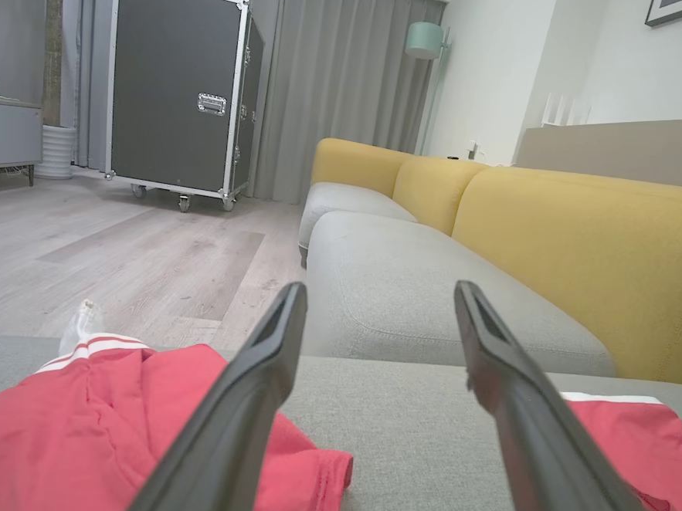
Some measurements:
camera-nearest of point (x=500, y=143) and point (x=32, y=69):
point (x=500, y=143)
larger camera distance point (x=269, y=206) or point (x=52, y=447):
point (x=269, y=206)
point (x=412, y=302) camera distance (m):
0.68
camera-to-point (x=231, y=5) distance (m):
2.20
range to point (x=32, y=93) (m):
2.73
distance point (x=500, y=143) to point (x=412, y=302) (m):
1.62
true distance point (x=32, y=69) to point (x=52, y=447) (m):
3.45
